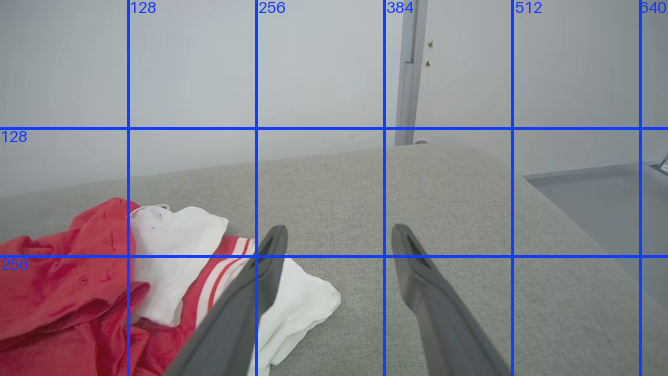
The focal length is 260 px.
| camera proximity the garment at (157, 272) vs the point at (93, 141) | the garment at (157, 272) |
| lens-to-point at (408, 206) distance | 30 centimetres |
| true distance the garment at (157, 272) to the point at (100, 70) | 48 centimetres |
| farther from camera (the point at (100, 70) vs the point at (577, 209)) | the point at (577, 209) |
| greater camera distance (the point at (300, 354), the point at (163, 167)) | the point at (163, 167) |
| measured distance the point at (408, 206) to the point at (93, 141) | 65 centimetres |
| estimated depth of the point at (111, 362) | 16 centimetres |
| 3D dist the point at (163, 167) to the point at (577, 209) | 121 centimetres |
